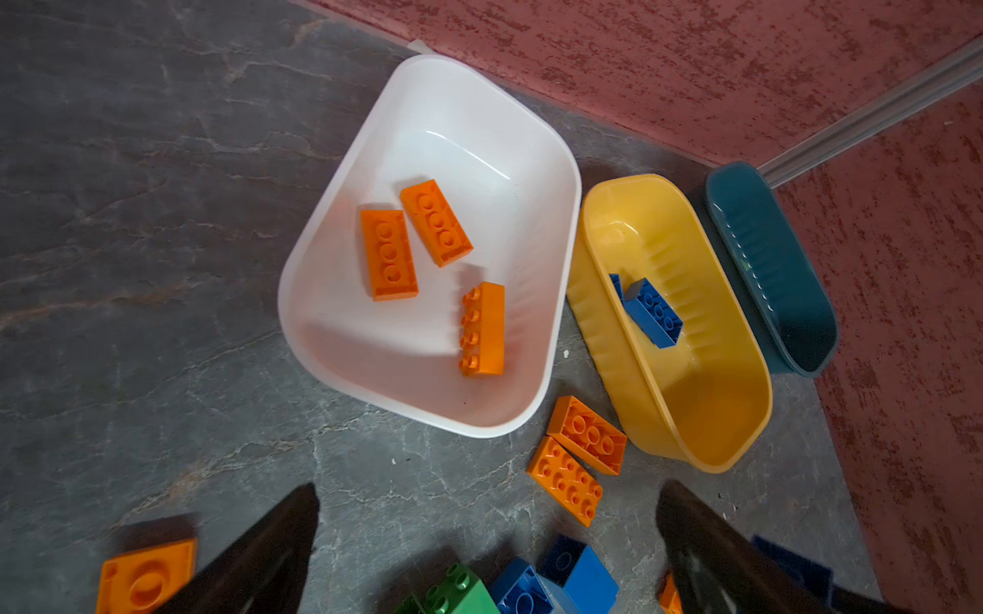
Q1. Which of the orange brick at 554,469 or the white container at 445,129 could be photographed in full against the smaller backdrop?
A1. the orange brick

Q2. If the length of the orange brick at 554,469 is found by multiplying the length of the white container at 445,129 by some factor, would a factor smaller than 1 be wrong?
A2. no

